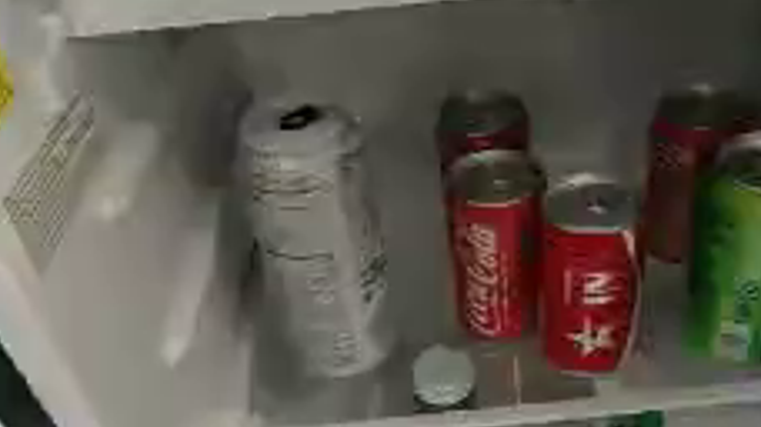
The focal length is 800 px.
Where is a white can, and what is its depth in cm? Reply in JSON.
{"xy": [305, 185], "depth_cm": 38.2}
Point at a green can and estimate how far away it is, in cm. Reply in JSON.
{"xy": [759, 178], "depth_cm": 38.6}
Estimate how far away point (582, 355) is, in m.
0.447
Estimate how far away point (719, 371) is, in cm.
45.6
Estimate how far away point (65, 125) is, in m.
0.302
